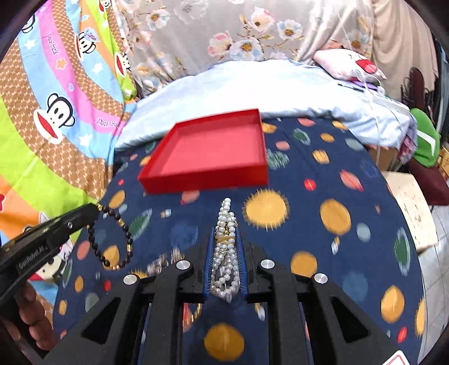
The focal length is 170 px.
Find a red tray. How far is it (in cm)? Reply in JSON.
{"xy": [219, 151], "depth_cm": 39.7}
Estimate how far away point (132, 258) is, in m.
0.245
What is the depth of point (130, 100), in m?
0.882
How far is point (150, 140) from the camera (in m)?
0.521
